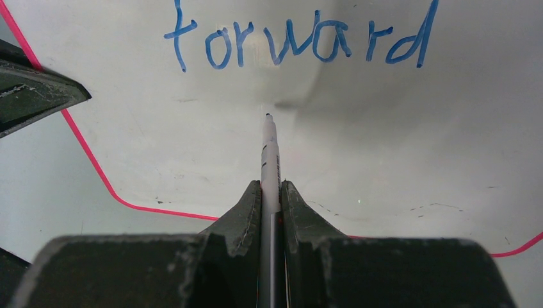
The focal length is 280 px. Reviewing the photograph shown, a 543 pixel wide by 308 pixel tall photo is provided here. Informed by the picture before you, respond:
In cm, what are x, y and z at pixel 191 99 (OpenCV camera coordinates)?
(-5.8, -4.0, 19.6)

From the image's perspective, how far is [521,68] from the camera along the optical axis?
15.2 cm

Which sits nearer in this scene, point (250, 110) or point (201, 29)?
point (201, 29)

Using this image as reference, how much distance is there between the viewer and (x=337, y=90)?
0.579 ft

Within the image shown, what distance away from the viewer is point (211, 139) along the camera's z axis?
220mm

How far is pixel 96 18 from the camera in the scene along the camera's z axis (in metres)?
0.165

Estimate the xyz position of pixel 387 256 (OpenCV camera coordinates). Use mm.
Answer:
(13, 12, 32)

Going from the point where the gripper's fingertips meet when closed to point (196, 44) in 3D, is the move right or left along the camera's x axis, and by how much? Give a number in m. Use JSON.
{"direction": "left", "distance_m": 0.047}

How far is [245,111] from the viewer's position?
0.648 feet

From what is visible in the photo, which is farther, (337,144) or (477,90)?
(337,144)

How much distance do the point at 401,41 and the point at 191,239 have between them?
0.160 m

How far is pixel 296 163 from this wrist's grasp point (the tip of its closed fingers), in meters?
0.080

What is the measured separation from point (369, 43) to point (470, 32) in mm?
51

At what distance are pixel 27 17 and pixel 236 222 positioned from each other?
193 mm

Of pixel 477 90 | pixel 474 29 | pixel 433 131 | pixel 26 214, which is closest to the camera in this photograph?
pixel 474 29

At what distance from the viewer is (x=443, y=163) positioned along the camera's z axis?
0.679 ft

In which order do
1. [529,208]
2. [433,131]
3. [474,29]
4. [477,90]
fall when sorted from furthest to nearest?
[529,208], [433,131], [477,90], [474,29]

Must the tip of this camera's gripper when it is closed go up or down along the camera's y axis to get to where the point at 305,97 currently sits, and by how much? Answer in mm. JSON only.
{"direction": "up", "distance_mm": 55}

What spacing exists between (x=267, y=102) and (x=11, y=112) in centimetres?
18.4

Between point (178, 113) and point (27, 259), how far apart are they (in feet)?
0.982

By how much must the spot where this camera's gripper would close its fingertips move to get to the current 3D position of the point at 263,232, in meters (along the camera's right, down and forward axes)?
(-0.003, 0.012, -0.045)

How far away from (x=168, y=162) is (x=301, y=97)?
0.137 m

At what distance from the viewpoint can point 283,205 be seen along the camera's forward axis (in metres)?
0.117

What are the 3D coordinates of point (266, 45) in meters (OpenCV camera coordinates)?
(-0.005, -0.065, 0.163)

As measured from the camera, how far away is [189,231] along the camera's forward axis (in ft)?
1.035

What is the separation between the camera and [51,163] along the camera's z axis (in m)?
0.330

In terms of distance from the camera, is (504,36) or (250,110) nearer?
(504,36)
